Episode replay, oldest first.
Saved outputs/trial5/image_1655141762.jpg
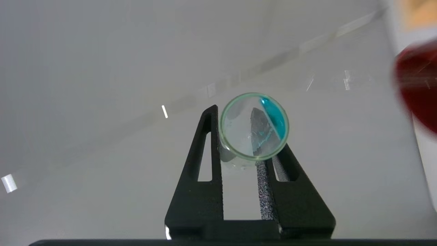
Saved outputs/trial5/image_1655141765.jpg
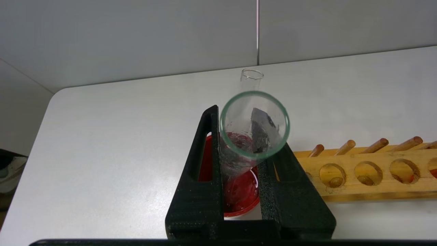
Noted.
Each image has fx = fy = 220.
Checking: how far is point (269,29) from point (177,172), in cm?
24.2
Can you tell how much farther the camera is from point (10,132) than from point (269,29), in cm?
32.2
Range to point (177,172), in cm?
31.7
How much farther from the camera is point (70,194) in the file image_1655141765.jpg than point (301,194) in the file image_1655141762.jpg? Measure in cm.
25.7
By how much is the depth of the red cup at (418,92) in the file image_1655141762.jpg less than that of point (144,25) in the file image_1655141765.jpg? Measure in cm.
9.7
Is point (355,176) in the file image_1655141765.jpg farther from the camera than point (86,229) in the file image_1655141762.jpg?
no
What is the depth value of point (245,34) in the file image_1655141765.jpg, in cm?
31.7
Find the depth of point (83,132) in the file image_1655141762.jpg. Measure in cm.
43.9
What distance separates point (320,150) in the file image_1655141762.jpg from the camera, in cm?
41.2
